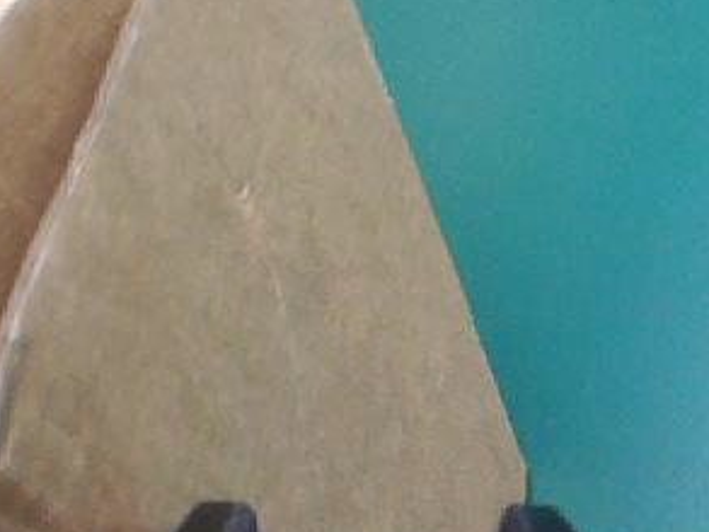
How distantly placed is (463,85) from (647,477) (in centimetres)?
12.4

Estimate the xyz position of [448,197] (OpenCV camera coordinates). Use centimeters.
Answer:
(2.6, -1.9, 32.3)

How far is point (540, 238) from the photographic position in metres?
0.307

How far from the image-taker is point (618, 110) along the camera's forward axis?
31.4 centimetres

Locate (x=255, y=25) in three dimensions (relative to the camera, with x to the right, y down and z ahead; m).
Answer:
(-0.013, -0.032, 0.157)

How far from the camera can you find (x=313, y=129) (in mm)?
174

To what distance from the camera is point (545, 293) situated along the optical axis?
11.79 inches

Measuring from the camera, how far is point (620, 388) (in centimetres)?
28.1

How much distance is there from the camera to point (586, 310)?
11.54 inches

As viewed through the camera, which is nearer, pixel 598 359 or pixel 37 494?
pixel 37 494

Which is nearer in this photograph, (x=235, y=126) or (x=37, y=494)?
(x=37, y=494)

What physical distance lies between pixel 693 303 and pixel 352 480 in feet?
0.450

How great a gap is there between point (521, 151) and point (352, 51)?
0.136 metres

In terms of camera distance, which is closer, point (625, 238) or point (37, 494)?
point (37, 494)

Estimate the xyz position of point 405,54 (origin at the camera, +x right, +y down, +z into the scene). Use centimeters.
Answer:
(1.5, -6.2, 34.9)

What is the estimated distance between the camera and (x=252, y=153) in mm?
153

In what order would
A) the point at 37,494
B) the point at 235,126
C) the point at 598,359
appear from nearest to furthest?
the point at 37,494
the point at 235,126
the point at 598,359

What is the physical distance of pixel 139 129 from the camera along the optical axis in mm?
128

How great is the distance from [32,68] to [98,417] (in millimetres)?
39

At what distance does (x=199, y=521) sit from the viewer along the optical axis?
0.367ft

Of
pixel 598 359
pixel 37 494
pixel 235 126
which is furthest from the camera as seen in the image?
pixel 598 359

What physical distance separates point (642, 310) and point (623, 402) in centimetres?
2.4
